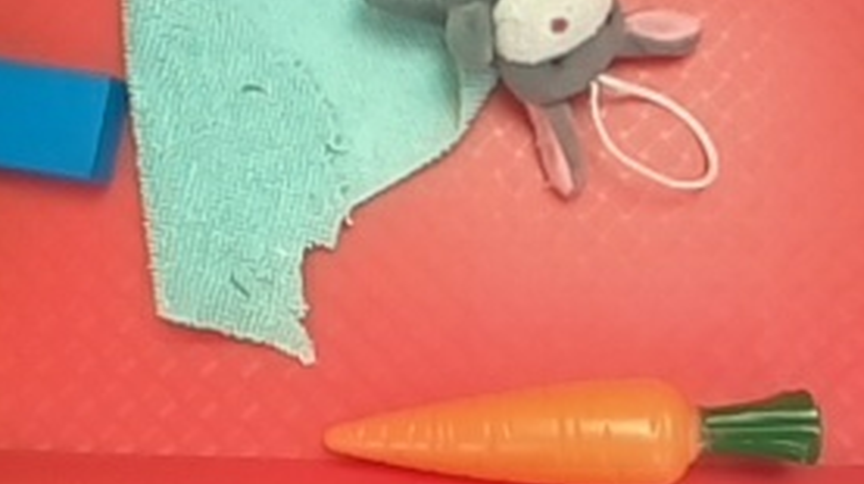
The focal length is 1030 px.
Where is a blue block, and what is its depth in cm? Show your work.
Location: (7, 113)
Edge pixels: (1, 169), (16, 64)
Span in the image = √((16 − 1)² + (169 − 64)²) = 106 px
Actual span ≈ 2.9 cm
Distance = focal length × actual span / span in the image = 1030 × 2.9 / 106 = 28.2 cm
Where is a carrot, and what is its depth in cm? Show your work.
Location: (572, 435)
Edge pixels: (325, 437), (821, 437)
Span in the image = 821 − 325 = 496 px
Actual span ≈ 12.5 cm
Distance = focal length × actual span / span in the image = 1030 × 12.5 / 496 = 26.0 cm
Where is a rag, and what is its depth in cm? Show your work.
Location: (276, 110)
Edge pixels: (138, 147), (476, 115)
Span in the image = √((476 − 138)² + (147 − 115)²) = 340 px
Actual span ≈ 9.2 cm
Distance = focal length × actual span / span in the image = 1030 × 9.2 / 340 = 27.9 cm
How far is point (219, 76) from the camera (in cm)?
27.8
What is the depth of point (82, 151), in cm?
27.2
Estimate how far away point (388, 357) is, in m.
0.274
